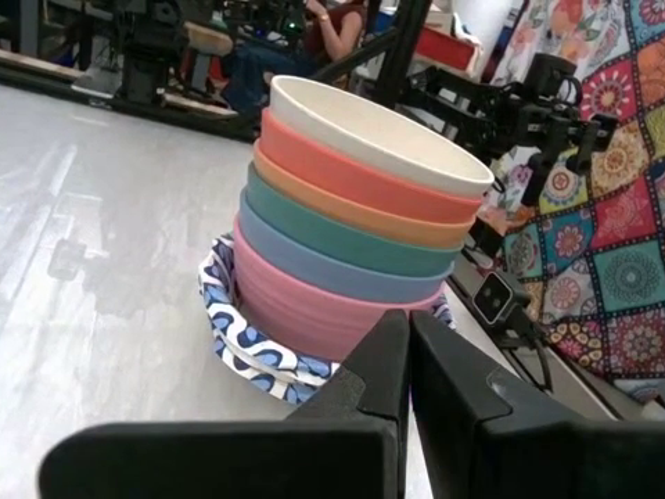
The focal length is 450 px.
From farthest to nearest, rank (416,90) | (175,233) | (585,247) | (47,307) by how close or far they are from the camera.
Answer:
(585,247), (416,90), (175,233), (47,307)

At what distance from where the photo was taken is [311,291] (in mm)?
251

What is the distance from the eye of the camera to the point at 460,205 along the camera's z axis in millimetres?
239

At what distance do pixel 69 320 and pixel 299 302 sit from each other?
14.6 cm

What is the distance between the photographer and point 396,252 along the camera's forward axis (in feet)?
0.803

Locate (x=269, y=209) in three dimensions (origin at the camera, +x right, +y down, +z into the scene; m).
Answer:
(-0.035, -0.022, 0.254)

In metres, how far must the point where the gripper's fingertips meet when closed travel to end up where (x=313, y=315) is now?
0.150

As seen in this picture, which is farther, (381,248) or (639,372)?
(639,372)

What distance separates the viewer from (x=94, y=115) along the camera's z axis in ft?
1.963

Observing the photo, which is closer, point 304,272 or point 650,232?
point 304,272

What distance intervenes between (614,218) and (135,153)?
236.2cm

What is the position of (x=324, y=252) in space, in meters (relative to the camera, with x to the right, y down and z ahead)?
(-0.004, 0.002, 0.247)

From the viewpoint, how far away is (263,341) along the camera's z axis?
0.258m

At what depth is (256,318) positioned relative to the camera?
10.93 inches

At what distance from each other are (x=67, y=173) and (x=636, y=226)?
7.918 feet

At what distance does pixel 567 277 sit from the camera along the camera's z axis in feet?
7.858

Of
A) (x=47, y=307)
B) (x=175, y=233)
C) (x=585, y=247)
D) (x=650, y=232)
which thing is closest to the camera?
(x=47, y=307)

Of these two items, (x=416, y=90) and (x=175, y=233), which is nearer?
(x=175, y=233)

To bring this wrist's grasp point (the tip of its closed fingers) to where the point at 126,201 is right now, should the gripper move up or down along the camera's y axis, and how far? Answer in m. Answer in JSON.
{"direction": "up", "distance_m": 0.065}

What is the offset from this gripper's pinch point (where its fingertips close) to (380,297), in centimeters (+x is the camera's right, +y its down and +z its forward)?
(0.9, 0.7, 14.7)

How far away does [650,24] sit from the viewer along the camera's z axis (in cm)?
212.0

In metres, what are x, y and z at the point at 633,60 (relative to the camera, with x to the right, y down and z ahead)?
(1.543, -0.970, 2.178)

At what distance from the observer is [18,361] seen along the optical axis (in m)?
0.252

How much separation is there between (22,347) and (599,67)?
288.0 centimetres

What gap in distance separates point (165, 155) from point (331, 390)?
550mm

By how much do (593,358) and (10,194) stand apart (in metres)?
2.512

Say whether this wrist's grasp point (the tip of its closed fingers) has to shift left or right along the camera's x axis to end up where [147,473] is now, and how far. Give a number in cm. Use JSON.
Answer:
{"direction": "left", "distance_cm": 3.4}
